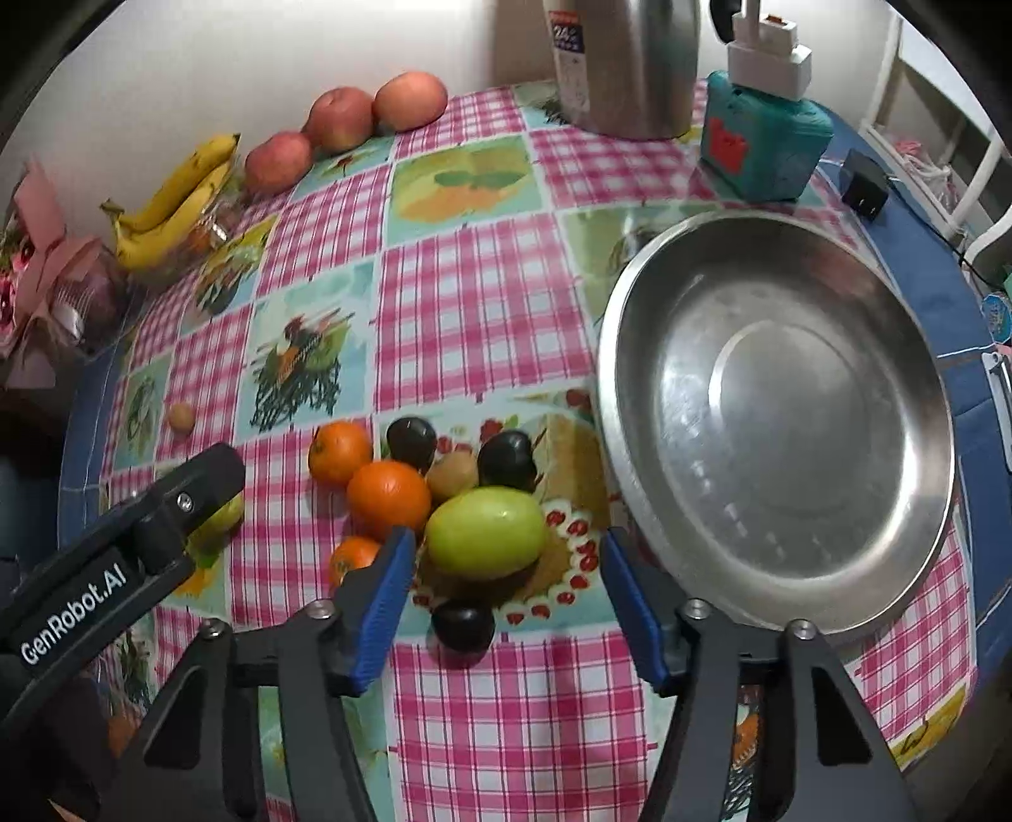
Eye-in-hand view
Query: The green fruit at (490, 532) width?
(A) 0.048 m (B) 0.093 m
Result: A
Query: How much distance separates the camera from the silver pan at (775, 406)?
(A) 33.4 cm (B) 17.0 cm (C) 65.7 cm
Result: B
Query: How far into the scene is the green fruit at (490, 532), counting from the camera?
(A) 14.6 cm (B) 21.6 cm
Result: A
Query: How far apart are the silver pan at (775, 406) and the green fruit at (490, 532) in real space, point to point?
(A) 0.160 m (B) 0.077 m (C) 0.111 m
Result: A
